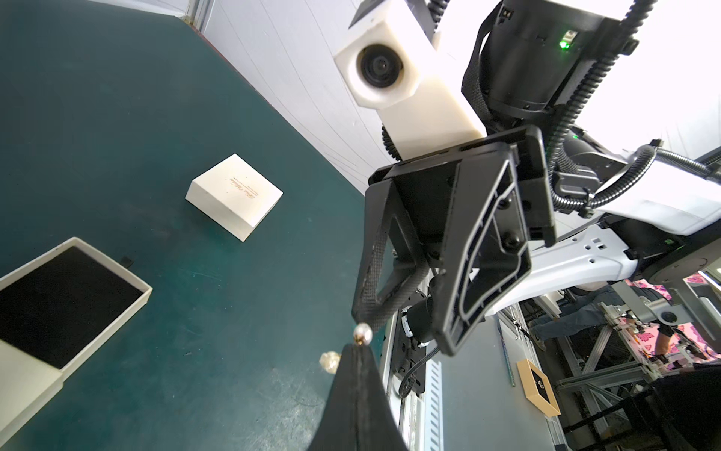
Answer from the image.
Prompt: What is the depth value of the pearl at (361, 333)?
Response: 10.3 cm

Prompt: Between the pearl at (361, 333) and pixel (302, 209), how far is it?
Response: 38.0 cm

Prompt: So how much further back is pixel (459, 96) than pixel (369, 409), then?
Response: 5.3 cm

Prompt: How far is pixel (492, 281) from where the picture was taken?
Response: 12.6 cm

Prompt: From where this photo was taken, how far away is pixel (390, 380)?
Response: 38.3 cm

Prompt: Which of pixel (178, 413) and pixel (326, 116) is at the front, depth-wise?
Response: pixel (178, 413)

